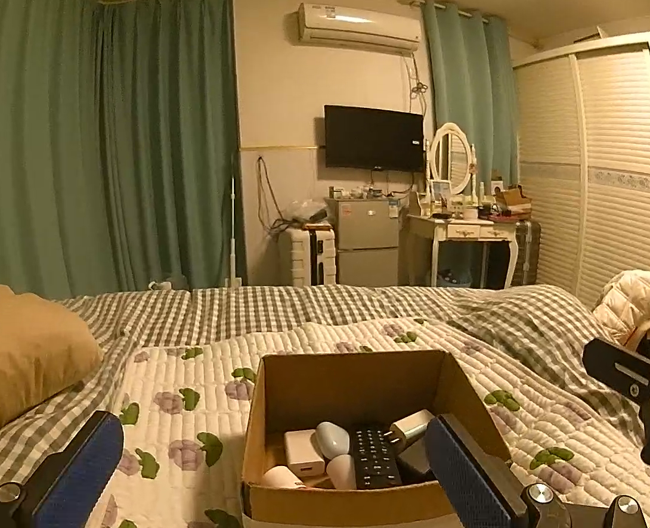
pixel <438, 525> or pixel <276, 8> farther away - Pixel <276, 8>
distance camera to pixel <517, 208> - 2.4 metres
further back: pixel <496, 53> or pixel <486, 338> - Pixel <496, 53>
